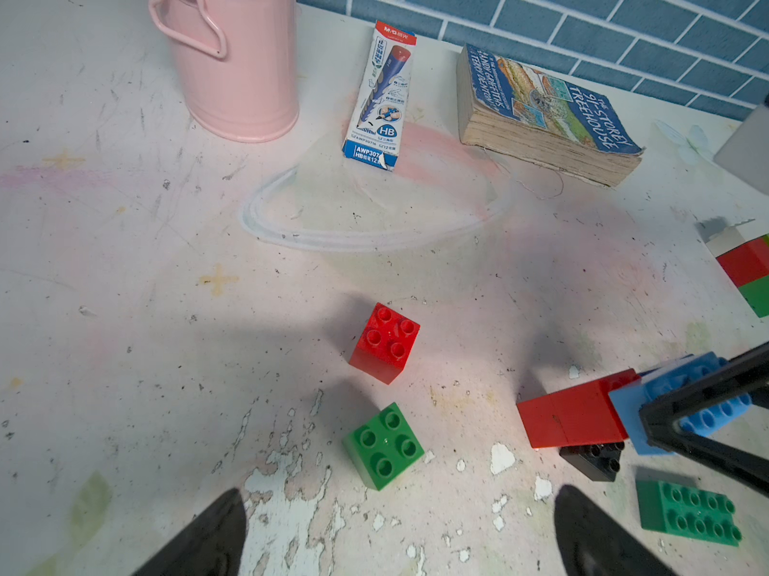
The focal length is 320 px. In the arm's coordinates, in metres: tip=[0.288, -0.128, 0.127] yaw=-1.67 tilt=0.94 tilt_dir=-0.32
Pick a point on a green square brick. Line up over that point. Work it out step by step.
Green square brick: pixel (382, 447)
Where the gripper would land: (344, 479)
Error right in the image ≈ 0.016 m
Error up in the image ≈ 0.016 m
Image right, in the arm's axes = (cos(yaw), sin(yaw)) = (cos(-1.67), sin(-1.67)) = (-0.099, -0.995)
Image up, in the arm's axes = (-sin(yaw), cos(yaw)) = (0.995, -0.099)
Move = error right × image right + error up × image up = 0.016 × (-0.099, -0.995) + 0.016 × (0.995, -0.099) = (0.014, -0.018) m
Target = tip + move = (0.288, -0.128) + (0.014, -0.018) = (0.302, -0.146) m
Length of the move = √(0.014² + (-0.018)²) = 0.023 m
Already lined up (within 0.02 m)? 0.023 ≥ 0.02, so no
